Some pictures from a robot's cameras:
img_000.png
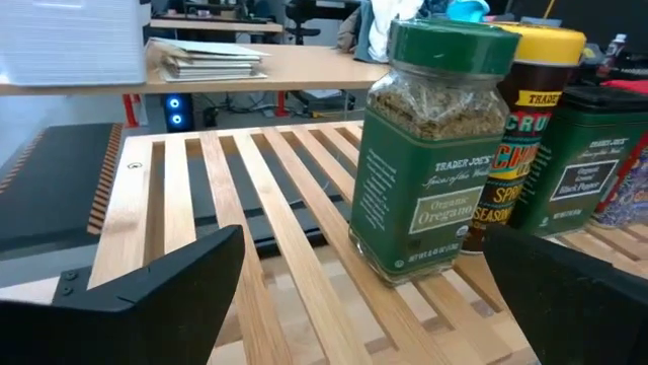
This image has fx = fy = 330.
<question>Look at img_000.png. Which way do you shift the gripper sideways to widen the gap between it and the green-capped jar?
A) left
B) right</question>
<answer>A</answer>
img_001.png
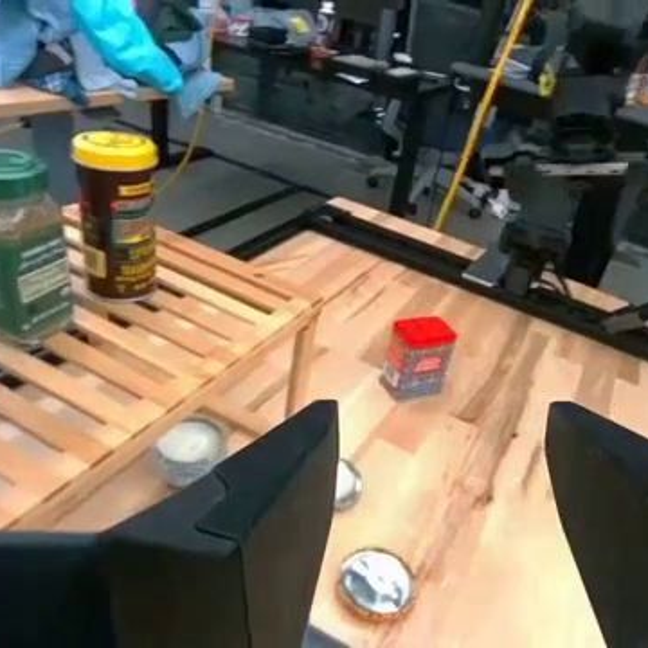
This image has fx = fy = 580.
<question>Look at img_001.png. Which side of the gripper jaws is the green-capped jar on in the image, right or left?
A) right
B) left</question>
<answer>B</answer>
